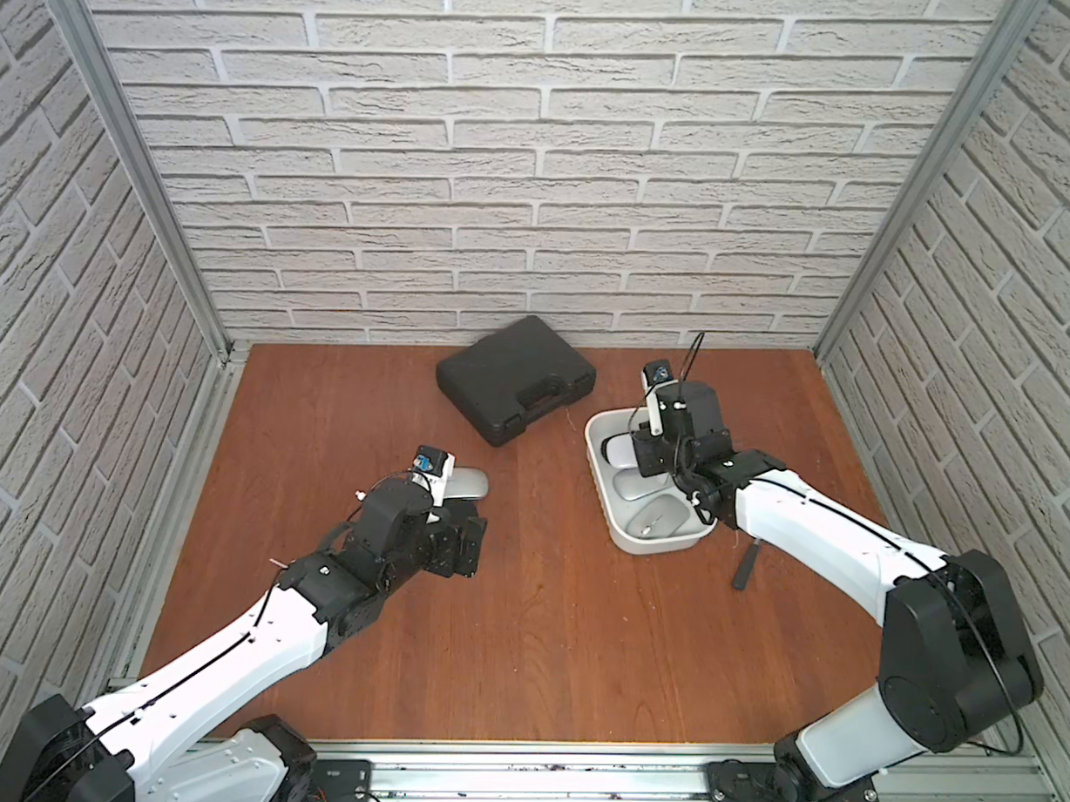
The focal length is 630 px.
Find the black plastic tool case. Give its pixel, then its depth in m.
(504, 379), 1.117 m
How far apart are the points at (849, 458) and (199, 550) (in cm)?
107.2
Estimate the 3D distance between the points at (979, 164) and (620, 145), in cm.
49.4
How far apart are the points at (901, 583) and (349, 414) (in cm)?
87.3
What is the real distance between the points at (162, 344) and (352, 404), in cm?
32.9
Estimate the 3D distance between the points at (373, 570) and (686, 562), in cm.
53.9
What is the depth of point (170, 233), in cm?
103.9
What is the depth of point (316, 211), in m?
1.041
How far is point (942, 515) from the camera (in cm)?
94.3
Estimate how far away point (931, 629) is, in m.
0.446
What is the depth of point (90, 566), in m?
0.872
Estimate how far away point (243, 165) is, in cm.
98.1
